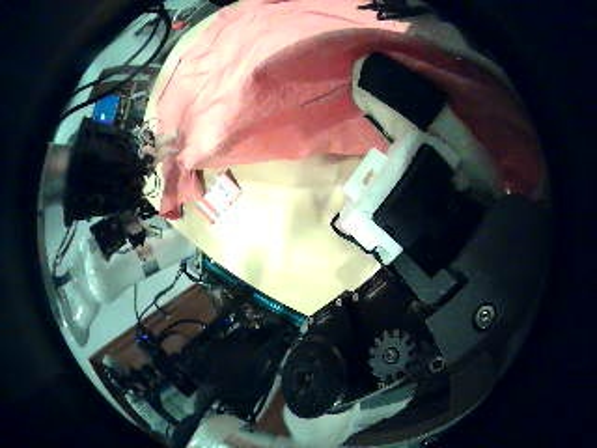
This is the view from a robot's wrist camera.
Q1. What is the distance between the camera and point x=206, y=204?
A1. Seen from the camera, point x=206, y=204 lies at a depth of 21.6 centimetres.

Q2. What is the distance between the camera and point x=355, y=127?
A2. Seen from the camera, point x=355, y=127 lies at a depth of 10.7 centimetres.

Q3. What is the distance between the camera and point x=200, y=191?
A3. Seen from the camera, point x=200, y=191 lies at a depth of 20.5 centimetres.

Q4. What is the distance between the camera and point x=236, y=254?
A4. Seen from the camera, point x=236, y=254 lies at a depth of 21.8 centimetres.

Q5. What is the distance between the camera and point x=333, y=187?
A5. Seen from the camera, point x=333, y=187 lies at a depth of 13.6 centimetres.

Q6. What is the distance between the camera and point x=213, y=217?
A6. Seen from the camera, point x=213, y=217 lies at a depth of 21.6 centimetres.

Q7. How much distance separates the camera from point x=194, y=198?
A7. The distance between the lens and point x=194, y=198 is 21.4 centimetres.

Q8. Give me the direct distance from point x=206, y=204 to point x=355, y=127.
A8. The straight-line distance between point x=206, y=204 and point x=355, y=127 is 23.9 centimetres.

